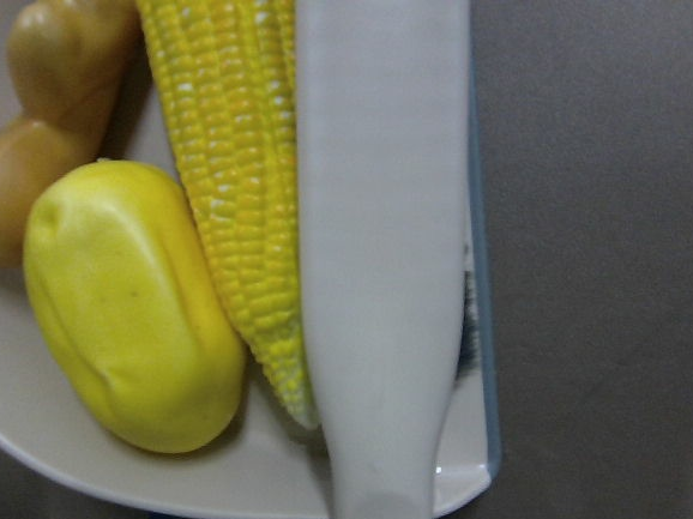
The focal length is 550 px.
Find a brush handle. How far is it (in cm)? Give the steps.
Location: (383, 65)
Endpoints: (302, 287), (463, 287)
Size in pixels = 463 − 302 = 161 px
Real size ≈ 3.5 cm
Distance = focal length × real size / size in pixels = 550 × 3.5 / 161 = 12.0 cm
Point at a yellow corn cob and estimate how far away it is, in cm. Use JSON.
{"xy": [221, 54], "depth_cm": 14.3}
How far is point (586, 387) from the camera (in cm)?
17.9
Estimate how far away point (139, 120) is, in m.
0.189
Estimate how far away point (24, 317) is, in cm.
18.6
